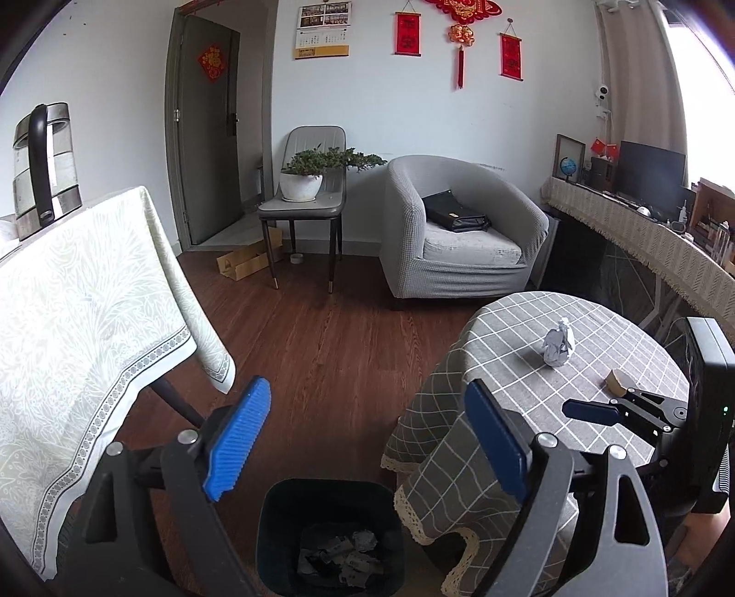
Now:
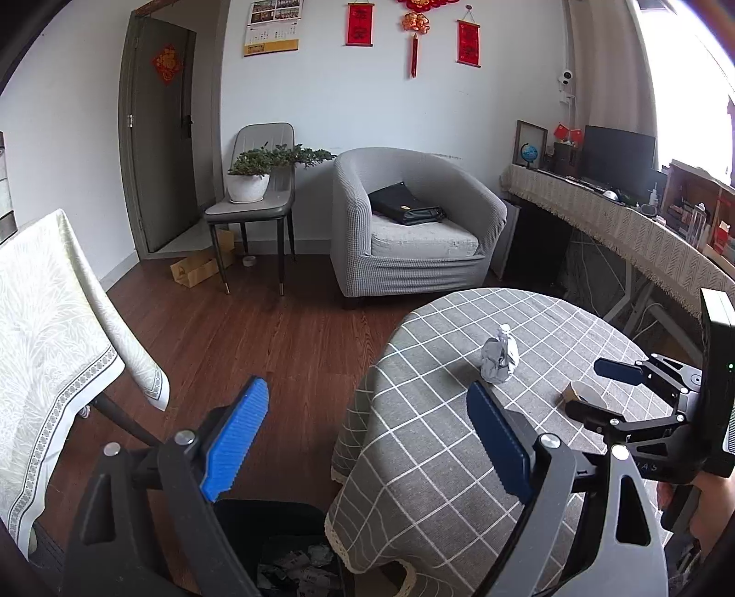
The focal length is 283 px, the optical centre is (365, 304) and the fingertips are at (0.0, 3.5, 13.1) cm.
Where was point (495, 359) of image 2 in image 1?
[557, 345]
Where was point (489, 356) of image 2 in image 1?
[553, 342]
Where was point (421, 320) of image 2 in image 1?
[492, 314]
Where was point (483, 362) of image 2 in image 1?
[546, 348]
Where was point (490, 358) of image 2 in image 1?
[554, 344]
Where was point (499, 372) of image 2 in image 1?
[560, 356]
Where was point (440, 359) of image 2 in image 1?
[511, 346]
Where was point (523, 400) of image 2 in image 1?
[576, 381]
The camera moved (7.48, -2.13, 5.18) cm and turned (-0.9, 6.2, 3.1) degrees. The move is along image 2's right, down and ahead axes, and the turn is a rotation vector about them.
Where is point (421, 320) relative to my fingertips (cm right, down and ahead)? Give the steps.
In image 1: (492, 314)
Lens distortion: too large to triangulate
Depth ≈ 36.0 cm
Right of the camera = (x - centre x) · depth / focal length = (421 - 365) · 36.0 / 283 = 7.1 cm
Down from the camera = (y - centre y) · depth / focal length = (320 - 304) · 36.0 / 283 = 2.0 cm
Offset = (right, down, depth) - fingertips = (7.1, 2.0, 36.0) - (0.0, 3.5, 13.1) = (7.1, -1.5, 22.9) cm
Would closing now pinch that exact spot? no
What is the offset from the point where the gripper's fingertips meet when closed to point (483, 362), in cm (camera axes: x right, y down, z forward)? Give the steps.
In image 1: (546, 348)
Lens distortion: too large to triangulate
Depth ≈ 27.3 cm
Right of the camera ≈ 12.3 cm
Down from the camera ≈ 6.1 cm
Offset = (right, down, depth) - fingertips = (12.3, 6.1, 27.3) - (0.0, 3.5, 13.1) = (12.3, 2.6, 14.2) cm
Would closing now pinch that exact spot? no
